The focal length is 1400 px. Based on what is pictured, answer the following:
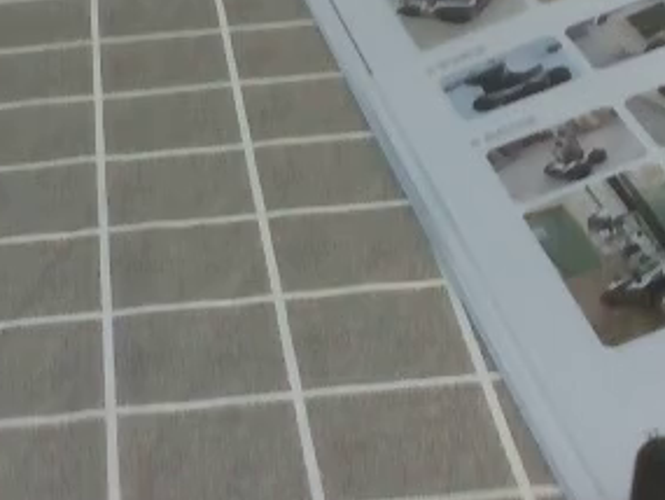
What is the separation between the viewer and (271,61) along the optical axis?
54.0 centimetres

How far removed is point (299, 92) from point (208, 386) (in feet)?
0.520

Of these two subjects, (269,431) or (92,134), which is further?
(92,134)

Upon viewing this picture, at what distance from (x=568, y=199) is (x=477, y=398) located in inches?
3.38

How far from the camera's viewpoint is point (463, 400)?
391mm

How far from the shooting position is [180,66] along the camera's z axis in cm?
53.9

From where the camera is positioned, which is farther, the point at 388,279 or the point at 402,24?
the point at 402,24

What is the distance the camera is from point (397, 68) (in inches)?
20.59

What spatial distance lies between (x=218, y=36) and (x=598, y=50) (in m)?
0.148

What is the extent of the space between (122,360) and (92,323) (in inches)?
0.79

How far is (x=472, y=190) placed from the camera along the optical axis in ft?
1.507

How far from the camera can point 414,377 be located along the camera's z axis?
1.306 ft

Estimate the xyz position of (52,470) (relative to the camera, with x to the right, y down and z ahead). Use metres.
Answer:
(-0.074, 0.059, 0.373)

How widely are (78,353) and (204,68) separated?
0.165 metres

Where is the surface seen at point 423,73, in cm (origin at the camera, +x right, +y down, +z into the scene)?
(3.3, -6.4, 51.7)

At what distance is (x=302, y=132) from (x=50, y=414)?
0.156m

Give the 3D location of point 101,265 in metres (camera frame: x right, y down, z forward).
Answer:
(-0.073, 0.005, 0.442)

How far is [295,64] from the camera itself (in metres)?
0.538

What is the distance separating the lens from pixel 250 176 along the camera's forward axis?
479 millimetres

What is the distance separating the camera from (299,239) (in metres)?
0.450
